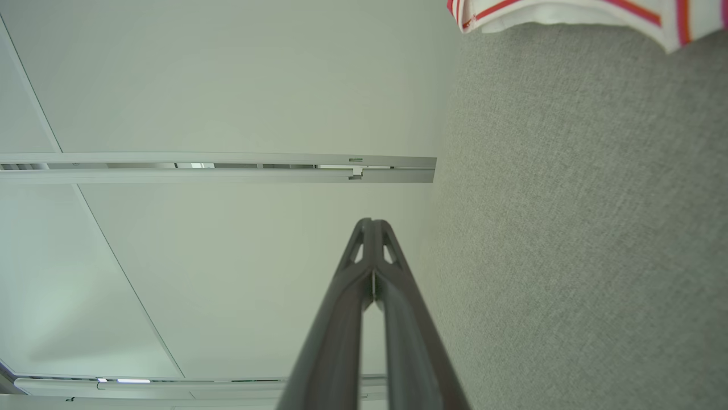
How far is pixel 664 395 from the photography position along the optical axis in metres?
0.112

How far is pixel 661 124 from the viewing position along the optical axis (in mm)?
116

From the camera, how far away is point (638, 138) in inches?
4.95

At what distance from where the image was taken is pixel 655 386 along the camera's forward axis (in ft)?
0.380

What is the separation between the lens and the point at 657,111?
11.7 centimetres

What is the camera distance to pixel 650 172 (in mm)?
120
